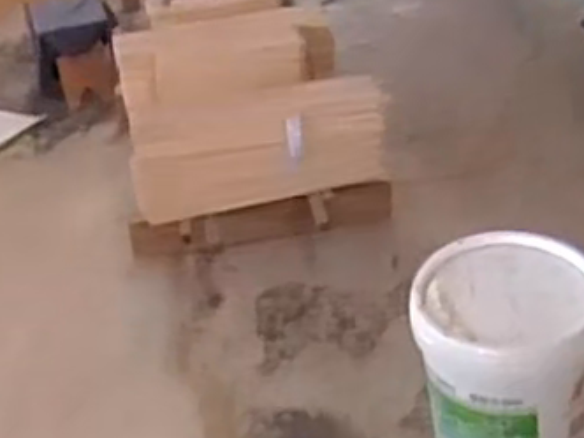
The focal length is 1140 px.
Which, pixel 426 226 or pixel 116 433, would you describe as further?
pixel 426 226

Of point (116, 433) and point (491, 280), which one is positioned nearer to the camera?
point (491, 280)

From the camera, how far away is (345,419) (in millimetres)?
2014

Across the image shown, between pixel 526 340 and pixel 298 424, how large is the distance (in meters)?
0.538

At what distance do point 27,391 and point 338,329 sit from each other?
61.9cm

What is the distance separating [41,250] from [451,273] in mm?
1322

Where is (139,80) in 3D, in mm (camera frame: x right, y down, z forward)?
(-351, -321, 2646)

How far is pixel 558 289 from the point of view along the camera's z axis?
5.558ft

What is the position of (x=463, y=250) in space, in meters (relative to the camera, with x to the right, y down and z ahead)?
(0.282, 0.052, 1.853)

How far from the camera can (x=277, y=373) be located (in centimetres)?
213.0

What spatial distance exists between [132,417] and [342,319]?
17.60 inches

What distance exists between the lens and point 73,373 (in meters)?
2.258

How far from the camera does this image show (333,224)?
246.1cm

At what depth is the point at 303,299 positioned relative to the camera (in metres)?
2.300

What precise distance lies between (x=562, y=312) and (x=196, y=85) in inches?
46.85

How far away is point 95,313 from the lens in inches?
93.92

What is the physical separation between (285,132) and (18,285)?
2.509 feet

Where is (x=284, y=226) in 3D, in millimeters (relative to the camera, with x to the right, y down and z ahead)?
(-16, 15, 2414)

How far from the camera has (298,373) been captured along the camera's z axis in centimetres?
212.2

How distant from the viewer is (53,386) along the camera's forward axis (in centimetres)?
222.9

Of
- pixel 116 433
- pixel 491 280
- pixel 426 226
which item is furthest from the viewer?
pixel 426 226

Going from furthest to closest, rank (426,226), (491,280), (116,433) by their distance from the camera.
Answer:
1. (426,226)
2. (116,433)
3. (491,280)
